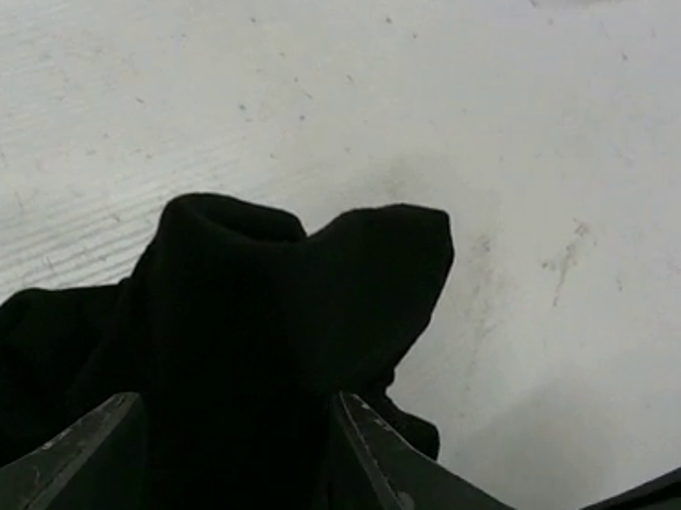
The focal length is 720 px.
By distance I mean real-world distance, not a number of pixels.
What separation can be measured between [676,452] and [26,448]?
30.6 centimetres

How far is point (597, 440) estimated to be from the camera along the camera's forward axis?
0.339 m

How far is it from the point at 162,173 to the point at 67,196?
0.038 metres

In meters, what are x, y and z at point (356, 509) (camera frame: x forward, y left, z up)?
(0.109, -0.003, -0.040)

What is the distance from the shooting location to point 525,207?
0.363 meters

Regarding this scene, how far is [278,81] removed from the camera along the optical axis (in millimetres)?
311

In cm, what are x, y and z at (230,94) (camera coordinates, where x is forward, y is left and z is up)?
(29.7, 4.5, 6.5)

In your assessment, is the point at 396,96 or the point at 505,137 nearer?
the point at 396,96

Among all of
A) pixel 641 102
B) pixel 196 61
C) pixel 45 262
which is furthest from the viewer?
pixel 641 102

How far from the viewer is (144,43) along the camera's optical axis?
28.4 centimetres

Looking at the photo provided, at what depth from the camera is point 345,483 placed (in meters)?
0.122

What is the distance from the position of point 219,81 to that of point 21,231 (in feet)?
0.344

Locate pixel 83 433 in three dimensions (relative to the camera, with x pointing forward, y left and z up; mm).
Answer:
(111, 42, -29)

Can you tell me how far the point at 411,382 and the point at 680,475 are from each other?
0.334ft

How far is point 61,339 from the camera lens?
0.721ft

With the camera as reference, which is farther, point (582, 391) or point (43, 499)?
point (582, 391)

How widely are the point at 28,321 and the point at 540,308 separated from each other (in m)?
0.231

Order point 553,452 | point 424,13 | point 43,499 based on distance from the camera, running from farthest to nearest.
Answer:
point 424,13 → point 553,452 → point 43,499

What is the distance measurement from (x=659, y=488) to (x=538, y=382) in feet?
0.331

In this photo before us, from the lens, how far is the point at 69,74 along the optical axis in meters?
0.263

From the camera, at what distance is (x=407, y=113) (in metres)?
0.344

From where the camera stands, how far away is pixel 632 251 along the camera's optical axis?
393 millimetres
